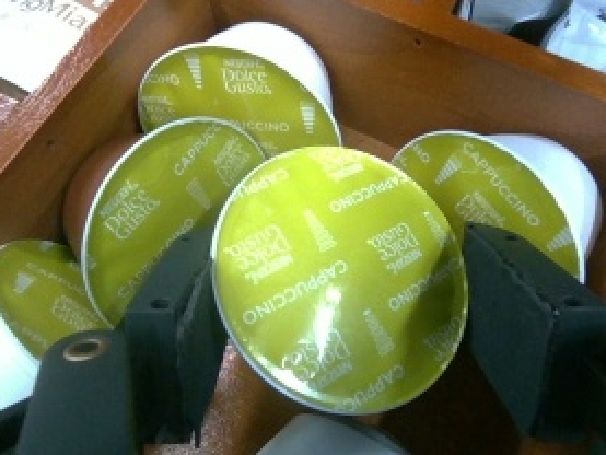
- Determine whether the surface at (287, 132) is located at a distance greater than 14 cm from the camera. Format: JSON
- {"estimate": false}
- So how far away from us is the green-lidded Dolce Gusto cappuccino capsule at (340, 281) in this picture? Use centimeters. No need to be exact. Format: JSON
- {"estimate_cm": 8}
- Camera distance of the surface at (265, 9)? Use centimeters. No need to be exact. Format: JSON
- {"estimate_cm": 12}
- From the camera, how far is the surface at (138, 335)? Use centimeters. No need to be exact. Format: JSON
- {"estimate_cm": 6}
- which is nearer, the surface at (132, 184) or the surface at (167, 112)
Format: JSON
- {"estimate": "surface at (132, 184)"}
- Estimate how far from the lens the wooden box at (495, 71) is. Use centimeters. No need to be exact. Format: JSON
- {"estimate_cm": 11}
